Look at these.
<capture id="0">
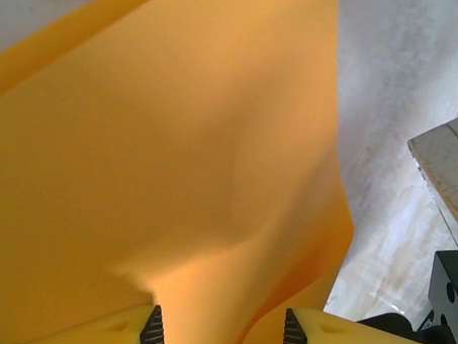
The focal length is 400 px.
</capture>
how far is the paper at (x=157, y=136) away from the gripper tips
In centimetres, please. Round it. 5 cm
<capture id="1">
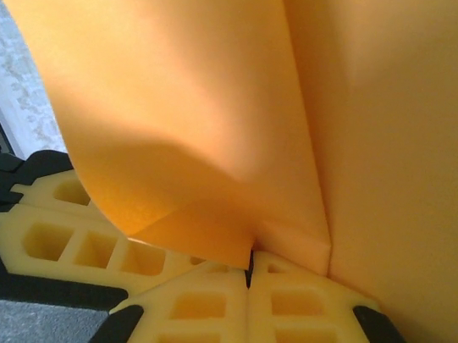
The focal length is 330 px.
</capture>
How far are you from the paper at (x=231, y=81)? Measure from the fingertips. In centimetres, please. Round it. 6 cm
